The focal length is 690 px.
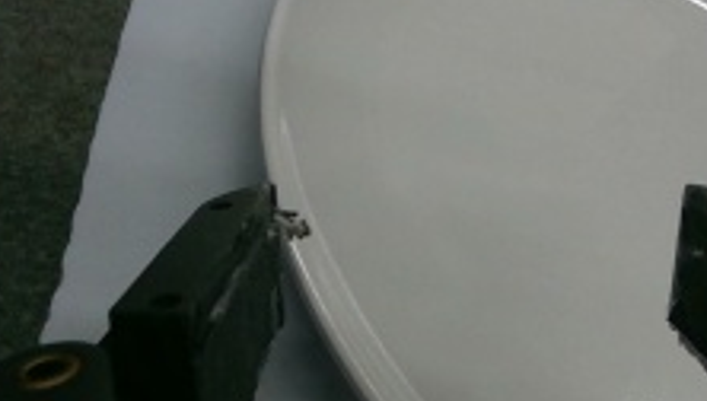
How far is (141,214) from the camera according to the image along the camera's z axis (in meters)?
0.136

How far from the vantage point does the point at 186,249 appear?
7.6 centimetres

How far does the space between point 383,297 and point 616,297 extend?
0.058 metres

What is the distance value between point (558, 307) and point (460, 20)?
0.083 metres

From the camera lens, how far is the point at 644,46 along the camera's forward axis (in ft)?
0.690

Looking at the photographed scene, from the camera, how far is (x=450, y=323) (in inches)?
5.49

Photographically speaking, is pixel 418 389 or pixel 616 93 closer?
pixel 418 389

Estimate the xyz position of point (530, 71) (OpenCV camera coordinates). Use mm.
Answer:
(49, -35, 186)

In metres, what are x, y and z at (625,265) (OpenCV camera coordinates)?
(0.066, 0.016, 0.162)

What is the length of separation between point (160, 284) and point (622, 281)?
0.123 meters

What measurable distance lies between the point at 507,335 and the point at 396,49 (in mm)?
76

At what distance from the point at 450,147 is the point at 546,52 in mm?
53

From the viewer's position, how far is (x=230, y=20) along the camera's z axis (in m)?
0.166

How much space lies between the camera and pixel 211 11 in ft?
0.542

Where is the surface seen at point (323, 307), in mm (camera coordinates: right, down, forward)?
(-5, 18, 120)

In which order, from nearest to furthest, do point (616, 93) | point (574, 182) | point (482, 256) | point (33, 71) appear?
point (482, 256) < point (574, 182) < point (616, 93) < point (33, 71)

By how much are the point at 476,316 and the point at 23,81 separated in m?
0.786

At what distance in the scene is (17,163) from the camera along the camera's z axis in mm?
758

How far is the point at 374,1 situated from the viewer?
0.586ft

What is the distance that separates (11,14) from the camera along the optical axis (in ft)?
2.759

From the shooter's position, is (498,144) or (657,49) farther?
(657,49)

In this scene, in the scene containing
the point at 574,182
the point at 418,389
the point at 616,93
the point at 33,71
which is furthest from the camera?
the point at 33,71

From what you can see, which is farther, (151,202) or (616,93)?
(616,93)
